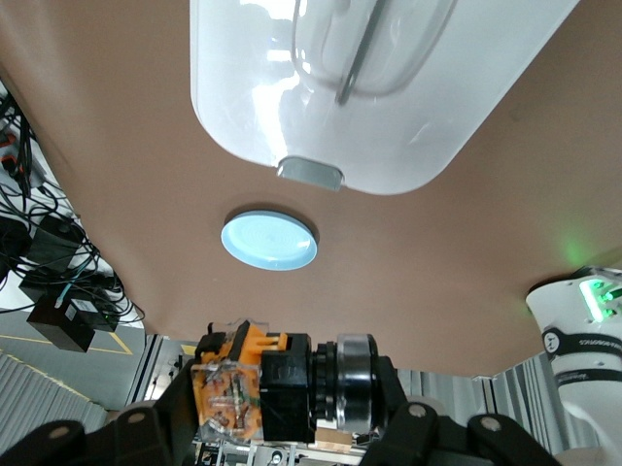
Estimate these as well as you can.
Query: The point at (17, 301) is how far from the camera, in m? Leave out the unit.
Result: 1.089
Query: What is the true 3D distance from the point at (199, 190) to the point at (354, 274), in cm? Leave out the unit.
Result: 36.9
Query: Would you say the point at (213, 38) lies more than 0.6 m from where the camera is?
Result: No.
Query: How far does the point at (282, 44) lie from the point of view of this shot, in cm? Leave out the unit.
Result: 26.9
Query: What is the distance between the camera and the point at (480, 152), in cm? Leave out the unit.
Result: 51.8
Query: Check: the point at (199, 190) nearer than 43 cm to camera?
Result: No.
